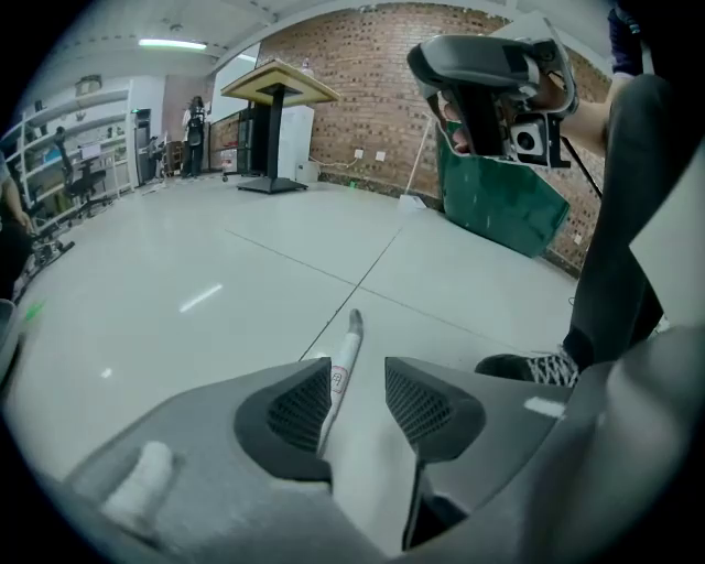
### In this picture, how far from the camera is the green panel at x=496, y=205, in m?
About 0.773 metres.

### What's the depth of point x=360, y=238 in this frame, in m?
The depth is 0.521 metres.

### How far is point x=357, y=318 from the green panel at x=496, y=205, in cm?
Straight line: 111.0 centimetres.

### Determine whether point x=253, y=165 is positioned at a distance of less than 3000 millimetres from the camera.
Yes.

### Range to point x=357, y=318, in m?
0.240 metres.

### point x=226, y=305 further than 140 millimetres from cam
Yes.

